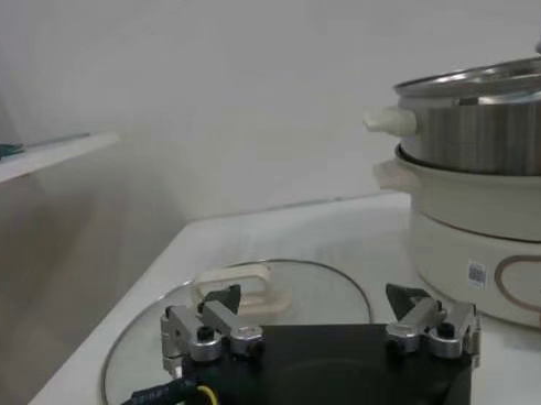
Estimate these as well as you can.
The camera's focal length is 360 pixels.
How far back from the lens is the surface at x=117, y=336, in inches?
I'd say 16.9 in.
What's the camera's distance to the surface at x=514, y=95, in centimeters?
24.4 cm from the camera.
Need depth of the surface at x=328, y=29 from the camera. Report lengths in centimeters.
It's 63.3 cm away.
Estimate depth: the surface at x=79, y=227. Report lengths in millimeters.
823 mm from the camera.
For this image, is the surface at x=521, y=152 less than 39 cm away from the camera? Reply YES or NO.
YES.
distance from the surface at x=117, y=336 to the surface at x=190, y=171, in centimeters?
It comes to 38.9 cm.
